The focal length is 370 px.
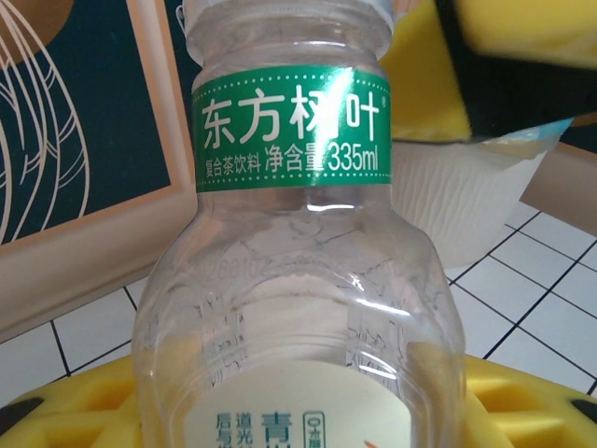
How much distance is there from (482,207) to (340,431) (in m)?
0.504

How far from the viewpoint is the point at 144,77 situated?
1.518ft

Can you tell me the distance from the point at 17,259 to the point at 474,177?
59.3cm

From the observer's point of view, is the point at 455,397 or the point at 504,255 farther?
the point at 504,255

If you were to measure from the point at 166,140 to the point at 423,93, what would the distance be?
1.501 ft

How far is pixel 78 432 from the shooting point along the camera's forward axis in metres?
0.058

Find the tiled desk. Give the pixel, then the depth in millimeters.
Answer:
(550, 317), 511 millimeters

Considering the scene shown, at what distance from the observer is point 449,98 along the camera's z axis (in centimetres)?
13.7

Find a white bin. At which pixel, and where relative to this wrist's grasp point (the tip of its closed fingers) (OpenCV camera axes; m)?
(466, 201), offset (0.221, -0.067, 0.387)

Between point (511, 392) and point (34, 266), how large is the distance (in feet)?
1.900

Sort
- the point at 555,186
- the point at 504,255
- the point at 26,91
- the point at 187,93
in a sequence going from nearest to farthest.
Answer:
the point at 26,91 < the point at 187,93 < the point at 504,255 < the point at 555,186

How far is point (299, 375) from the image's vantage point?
0.055 metres

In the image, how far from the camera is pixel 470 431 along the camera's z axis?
6.0 cm

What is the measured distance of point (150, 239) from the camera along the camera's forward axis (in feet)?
1.932

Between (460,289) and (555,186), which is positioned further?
(555,186)

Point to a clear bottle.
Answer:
(298,280)

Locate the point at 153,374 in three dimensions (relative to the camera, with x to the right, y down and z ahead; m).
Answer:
(-0.026, 0.026, 0.065)

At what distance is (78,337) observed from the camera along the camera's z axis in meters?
0.484

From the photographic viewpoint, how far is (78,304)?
1.724 feet

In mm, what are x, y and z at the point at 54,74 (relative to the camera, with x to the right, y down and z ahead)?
(-268, -168, 404)

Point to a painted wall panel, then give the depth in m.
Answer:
[85, 121], 0.446 m
